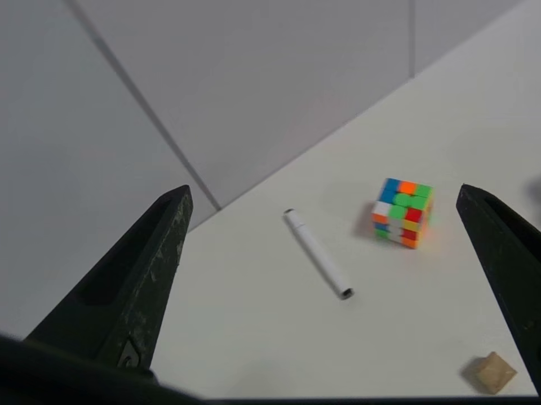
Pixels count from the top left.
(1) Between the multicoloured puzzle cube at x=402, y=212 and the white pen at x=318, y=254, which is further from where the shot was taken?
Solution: The white pen.
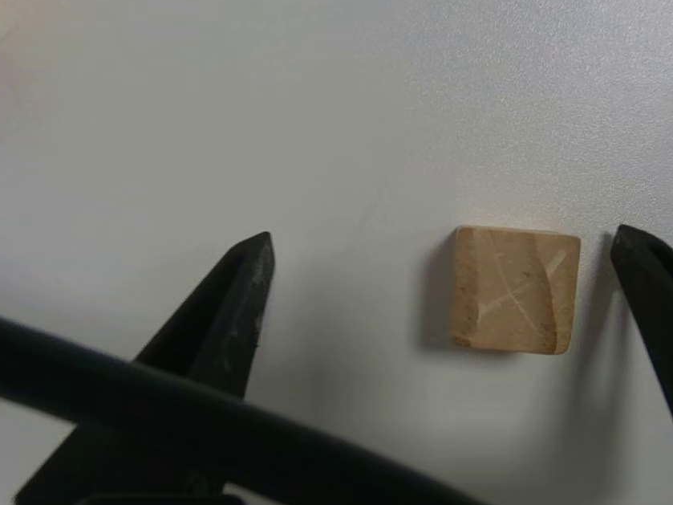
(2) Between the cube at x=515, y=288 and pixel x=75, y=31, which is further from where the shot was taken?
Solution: Pixel x=75, y=31.
